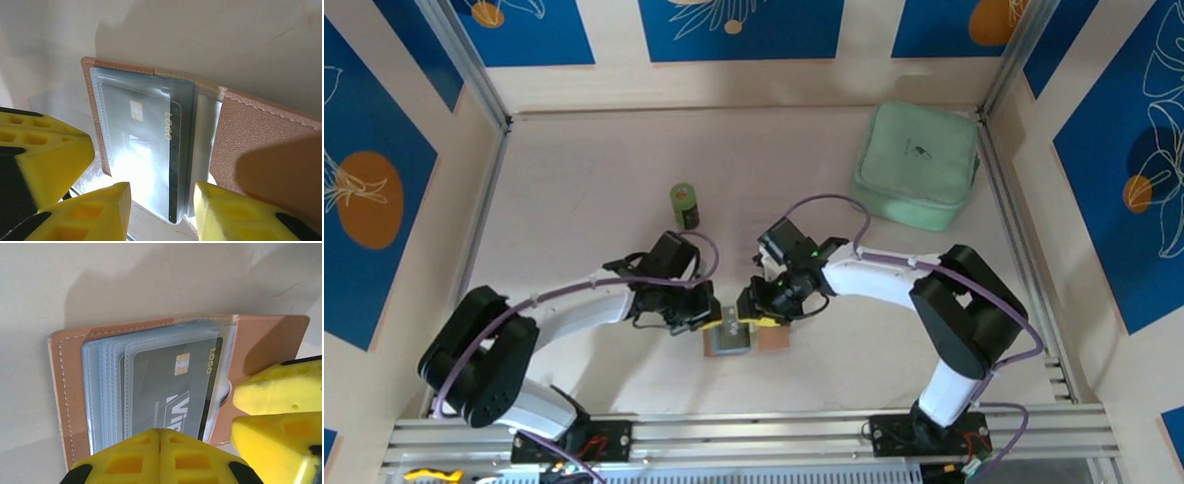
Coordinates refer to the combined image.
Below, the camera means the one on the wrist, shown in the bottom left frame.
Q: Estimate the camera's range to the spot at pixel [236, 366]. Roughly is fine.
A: ~14 cm
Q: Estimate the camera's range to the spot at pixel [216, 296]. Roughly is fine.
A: ~12 cm
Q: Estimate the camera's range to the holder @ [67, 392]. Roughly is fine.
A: ~9 cm
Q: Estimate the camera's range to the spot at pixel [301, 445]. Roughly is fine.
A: ~8 cm
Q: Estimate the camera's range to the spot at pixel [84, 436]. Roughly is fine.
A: ~10 cm
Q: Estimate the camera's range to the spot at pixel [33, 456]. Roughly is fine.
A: ~10 cm
